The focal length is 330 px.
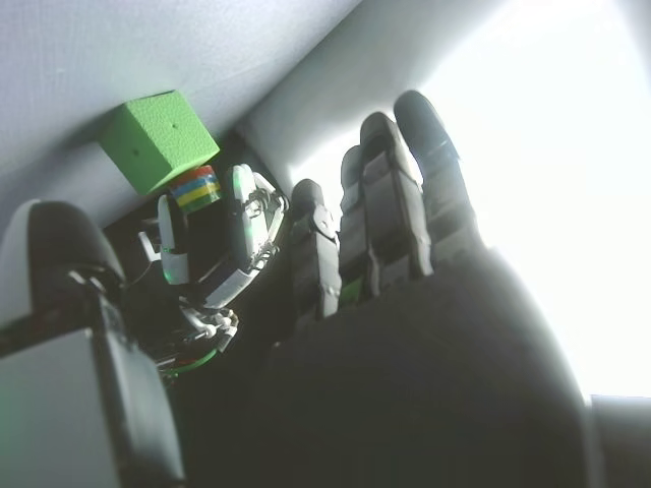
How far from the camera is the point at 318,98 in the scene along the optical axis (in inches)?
23.27

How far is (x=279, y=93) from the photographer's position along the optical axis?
613 millimetres
